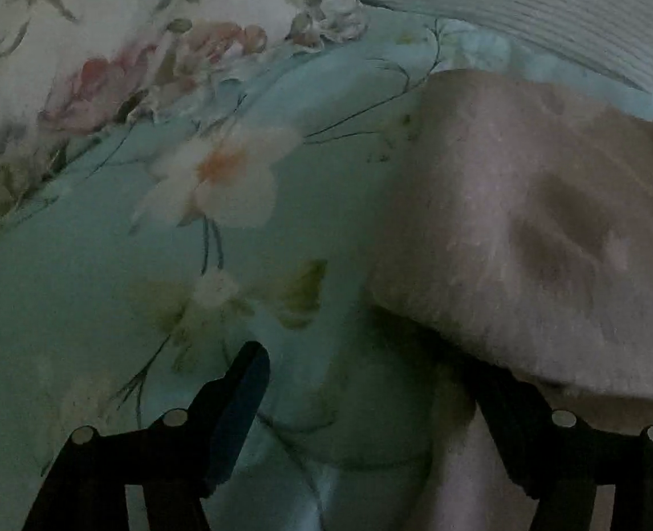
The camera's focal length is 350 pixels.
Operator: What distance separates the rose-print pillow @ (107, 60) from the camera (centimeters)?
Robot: That's 19.7 cm.
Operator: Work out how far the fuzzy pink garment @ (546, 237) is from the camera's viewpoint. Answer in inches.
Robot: It's roughly 4.4 in from the lens.
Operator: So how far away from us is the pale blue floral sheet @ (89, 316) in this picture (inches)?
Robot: Roughly 5.3 in.
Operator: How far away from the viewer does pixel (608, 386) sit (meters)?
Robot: Pixel (608, 386) sits about 0.081 m away.
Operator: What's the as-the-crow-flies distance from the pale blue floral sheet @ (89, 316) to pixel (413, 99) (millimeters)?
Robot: approx 228 mm
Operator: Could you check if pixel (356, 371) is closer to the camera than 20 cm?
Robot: yes
